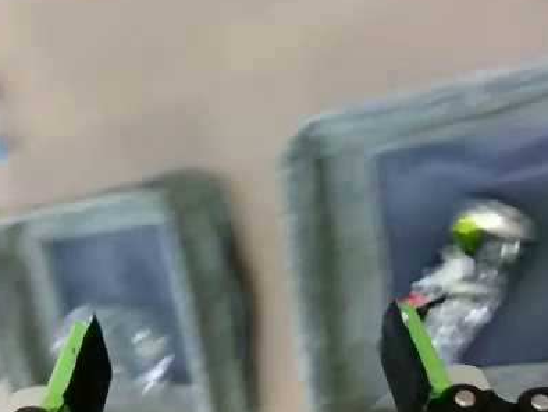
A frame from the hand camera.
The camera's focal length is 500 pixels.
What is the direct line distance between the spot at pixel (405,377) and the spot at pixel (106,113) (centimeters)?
roughly 40.9 cm
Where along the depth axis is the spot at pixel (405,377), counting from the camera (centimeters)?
roughly 11.8 cm
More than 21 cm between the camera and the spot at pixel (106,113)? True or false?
true
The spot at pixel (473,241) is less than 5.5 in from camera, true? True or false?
false
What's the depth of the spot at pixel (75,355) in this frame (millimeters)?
roughly 115 mm
